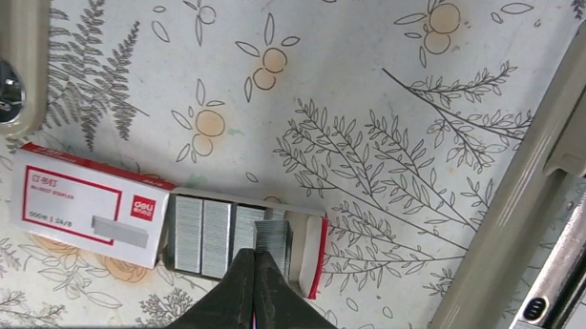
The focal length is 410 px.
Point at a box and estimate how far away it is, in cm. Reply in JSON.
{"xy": [86, 204], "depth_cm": 18.0}
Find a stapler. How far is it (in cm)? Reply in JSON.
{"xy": [581, 175], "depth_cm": 12.0}
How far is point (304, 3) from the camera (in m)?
0.149
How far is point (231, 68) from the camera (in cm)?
16.2
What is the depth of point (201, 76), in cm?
16.6
